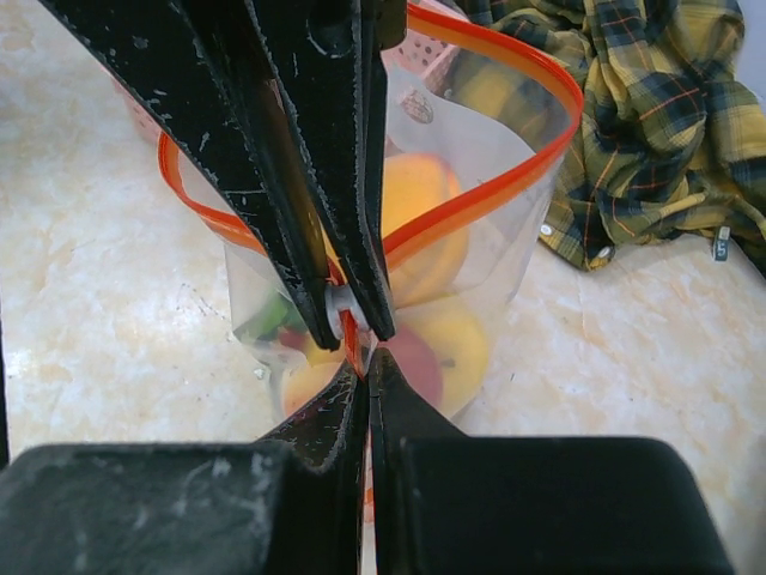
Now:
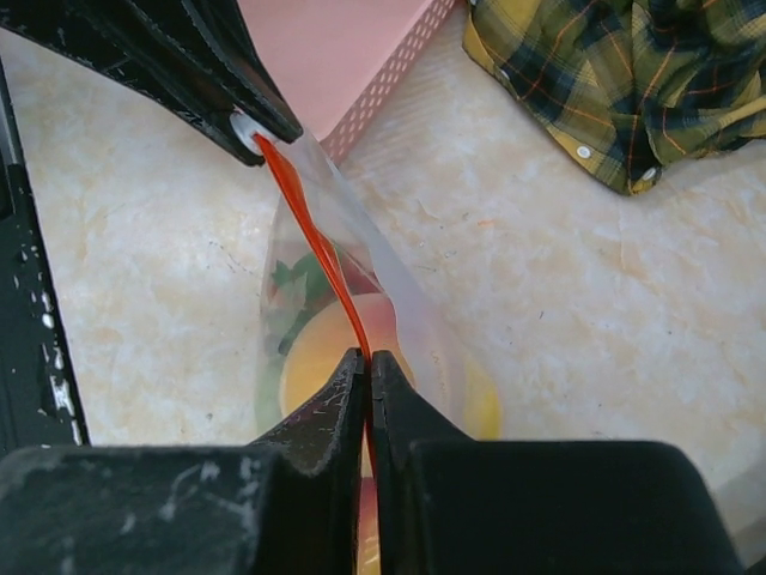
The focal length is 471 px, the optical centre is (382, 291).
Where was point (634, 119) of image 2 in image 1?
[588, 205]
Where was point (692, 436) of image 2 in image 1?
hidden
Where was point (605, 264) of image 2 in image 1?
[569, 331]
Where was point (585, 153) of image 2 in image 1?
[547, 231]
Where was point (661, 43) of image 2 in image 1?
[606, 146]
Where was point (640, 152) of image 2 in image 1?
[594, 235]
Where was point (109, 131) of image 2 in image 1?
[89, 169]
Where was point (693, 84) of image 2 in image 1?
[635, 180]
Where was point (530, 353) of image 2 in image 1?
[503, 414]
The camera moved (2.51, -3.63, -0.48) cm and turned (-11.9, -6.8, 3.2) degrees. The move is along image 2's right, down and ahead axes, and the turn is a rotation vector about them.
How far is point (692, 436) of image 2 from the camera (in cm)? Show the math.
Same point in image 1: hidden, so can't triangulate
Depth by eye ≈ 36.8 cm
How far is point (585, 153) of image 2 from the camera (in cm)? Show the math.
Same point in image 1: (547, 231)
Lens distortion: small
Corrected for the turn = (547, 231) rotated by (11.9, 6.8, -3.2) degrees = (617, 109)
Disparity in y = 109 - 153 = -44 px
Pixels from centre = 109 - 291 = -182 px
Depth = (focal length · move down - pixels from centre · move ahead) / disparity = (471 · (-3.63) - (-182) · (-0.48)) / (-44) = (-1709.73 - 87.36) / (-44) = -1797.09 / (-44) = 40.8 cm
